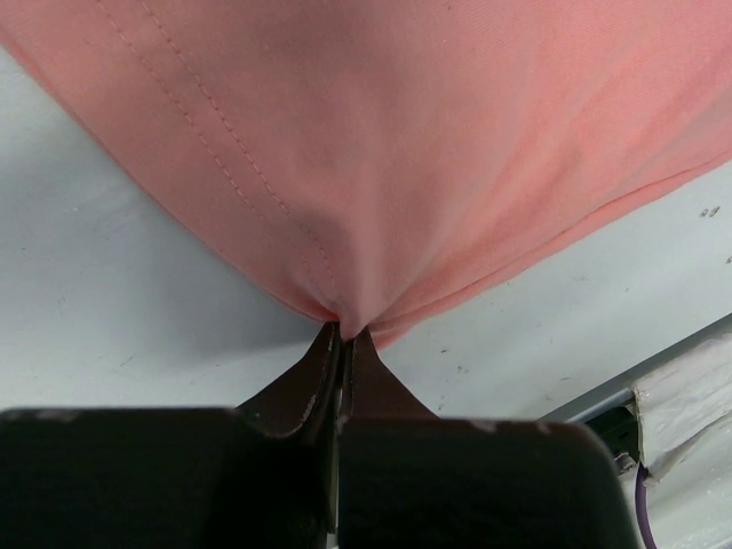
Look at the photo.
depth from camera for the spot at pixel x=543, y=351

Roughly 19.6 cm

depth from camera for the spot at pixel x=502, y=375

Roughly 19.7 cm

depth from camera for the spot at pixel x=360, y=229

Roughly 12.6 cm

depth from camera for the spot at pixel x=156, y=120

Roughly 9.7 cm

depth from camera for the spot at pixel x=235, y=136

Roughly 10.4 cm

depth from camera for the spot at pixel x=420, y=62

Roughly 10.5 cm

